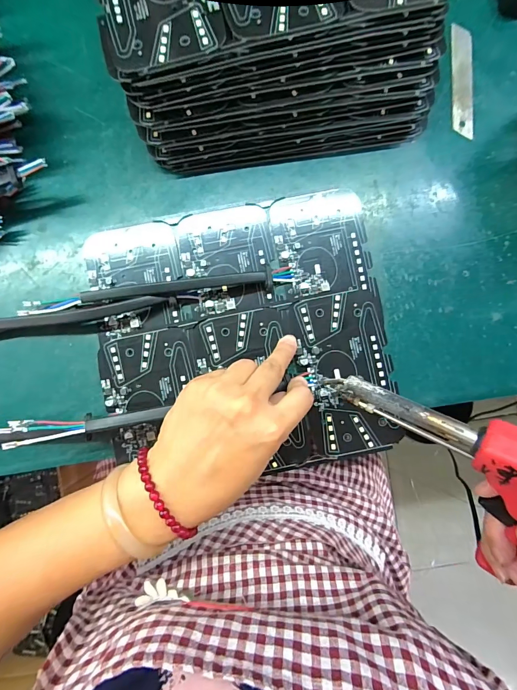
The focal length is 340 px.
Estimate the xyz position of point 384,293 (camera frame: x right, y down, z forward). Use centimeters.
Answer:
(10.6, -4.3, 28.7)

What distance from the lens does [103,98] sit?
0.976 ft

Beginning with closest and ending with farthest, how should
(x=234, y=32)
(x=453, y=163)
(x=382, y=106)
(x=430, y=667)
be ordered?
(x=430, y=667) < (x=234, y=32) < (x=382, y=106) < (x=453, y=163)

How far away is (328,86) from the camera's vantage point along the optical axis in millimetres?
254

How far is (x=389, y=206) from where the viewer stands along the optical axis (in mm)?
292

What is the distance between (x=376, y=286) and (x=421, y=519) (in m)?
0.94

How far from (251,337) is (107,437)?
0.468 feet

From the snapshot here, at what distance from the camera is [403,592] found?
1.275 feet

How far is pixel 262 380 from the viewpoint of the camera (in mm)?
223

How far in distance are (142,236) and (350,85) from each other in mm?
199

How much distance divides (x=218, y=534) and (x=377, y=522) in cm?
19.7

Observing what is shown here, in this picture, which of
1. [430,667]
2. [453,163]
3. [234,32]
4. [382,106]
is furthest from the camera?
[453,163]

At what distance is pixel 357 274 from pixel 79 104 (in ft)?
0.93

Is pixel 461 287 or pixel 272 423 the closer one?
pixel 272 423

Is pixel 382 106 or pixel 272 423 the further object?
pixel 382 106

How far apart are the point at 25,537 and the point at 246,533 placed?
177mm

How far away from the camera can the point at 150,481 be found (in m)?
0.21

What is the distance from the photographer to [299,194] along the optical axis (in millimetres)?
292

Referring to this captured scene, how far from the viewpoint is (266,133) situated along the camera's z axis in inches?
10.80

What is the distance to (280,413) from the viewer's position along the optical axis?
20.9cm

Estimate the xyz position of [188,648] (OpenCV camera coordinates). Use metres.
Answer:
(-0.037, 0.159, 0.178)

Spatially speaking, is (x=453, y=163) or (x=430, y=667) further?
(x=453, y=163)

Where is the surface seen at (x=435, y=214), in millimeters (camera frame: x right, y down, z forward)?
(151, -111, 290)
